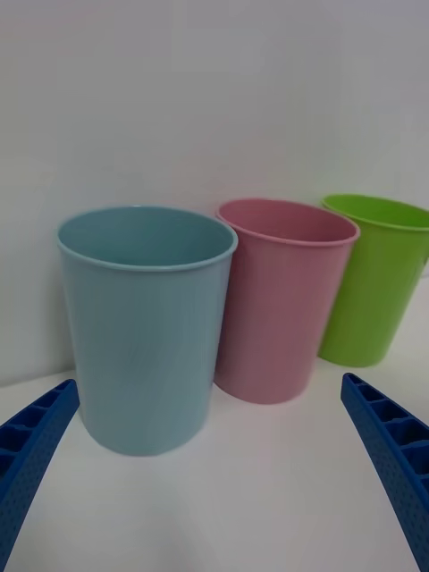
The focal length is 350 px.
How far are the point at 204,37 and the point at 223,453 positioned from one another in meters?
0.440

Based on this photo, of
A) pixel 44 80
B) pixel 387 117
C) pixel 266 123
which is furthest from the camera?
pixel 387 117

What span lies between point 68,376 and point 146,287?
26.4 cm

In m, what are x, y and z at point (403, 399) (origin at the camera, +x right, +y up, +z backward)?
(0.257, -0.151, -0.471)

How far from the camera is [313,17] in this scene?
40.6cm

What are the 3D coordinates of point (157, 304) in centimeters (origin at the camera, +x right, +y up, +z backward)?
(-4.3, -1.3, -27.5)

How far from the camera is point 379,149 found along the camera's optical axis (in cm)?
55.5

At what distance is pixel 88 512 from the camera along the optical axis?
31.2 centimetres

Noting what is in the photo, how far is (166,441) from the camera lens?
36.5 centimetres

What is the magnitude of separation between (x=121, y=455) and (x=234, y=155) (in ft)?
1.211

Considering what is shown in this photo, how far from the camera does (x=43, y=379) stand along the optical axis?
0.448m

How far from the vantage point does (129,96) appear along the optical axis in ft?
1.157

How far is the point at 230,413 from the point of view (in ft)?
1.407

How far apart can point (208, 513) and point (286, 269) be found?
241 mm

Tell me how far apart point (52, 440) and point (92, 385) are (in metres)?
0.219

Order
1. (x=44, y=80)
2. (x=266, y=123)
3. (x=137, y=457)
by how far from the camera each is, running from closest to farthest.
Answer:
(x=44, y=80) < (x=137, y=457) < (x=266, y=123)

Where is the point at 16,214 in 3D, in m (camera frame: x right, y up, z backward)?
(-0.199, 0.074, -0.353)

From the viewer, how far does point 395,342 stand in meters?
0.587

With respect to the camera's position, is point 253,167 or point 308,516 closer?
point 308,516

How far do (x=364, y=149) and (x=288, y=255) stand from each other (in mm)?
311

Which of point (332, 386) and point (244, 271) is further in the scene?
point (332, 386)

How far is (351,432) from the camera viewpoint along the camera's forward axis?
16.41 inches

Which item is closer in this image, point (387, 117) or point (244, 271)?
point (244, 271)
